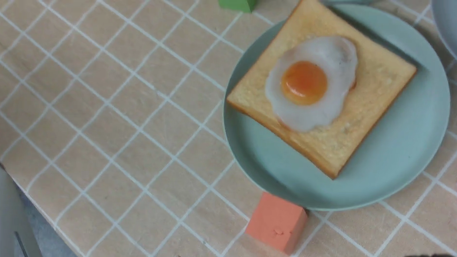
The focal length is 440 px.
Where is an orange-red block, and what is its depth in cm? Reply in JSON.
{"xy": [277, 220], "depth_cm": 33.6}
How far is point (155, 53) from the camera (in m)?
0.44
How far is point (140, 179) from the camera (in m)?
0.41
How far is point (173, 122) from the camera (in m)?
0.42
